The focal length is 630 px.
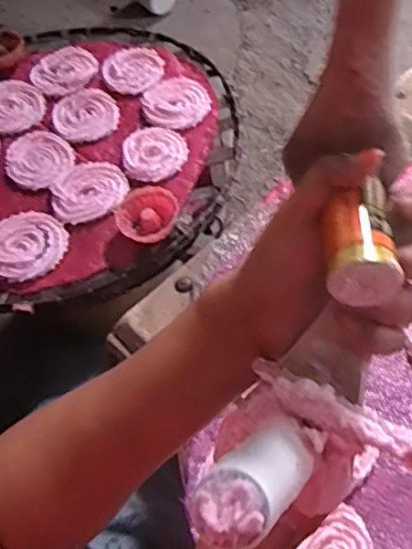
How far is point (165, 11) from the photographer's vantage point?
1.352 meters

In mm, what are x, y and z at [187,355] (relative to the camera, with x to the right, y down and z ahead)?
(-8, 44, 357)

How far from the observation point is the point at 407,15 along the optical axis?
49.27 inches

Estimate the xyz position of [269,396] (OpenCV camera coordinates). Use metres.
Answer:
(0.035, 0.063, 0.336)

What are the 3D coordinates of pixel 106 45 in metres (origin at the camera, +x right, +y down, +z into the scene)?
(-0.126, -0.298, 0.818)

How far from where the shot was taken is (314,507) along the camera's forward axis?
0.328 metres

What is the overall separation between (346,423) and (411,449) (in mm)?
33

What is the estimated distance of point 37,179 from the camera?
0.710 meters

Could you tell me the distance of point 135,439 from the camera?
0.365m

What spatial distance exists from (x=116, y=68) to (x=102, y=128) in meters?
0.097

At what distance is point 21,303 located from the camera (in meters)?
0.647

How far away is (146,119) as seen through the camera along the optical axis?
0.739 meters

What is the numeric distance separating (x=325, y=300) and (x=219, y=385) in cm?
7.7

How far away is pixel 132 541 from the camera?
0.595 meters

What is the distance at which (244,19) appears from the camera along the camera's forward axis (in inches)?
52.79

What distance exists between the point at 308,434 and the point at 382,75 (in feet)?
0.581

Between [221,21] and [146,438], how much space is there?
1.173 meters
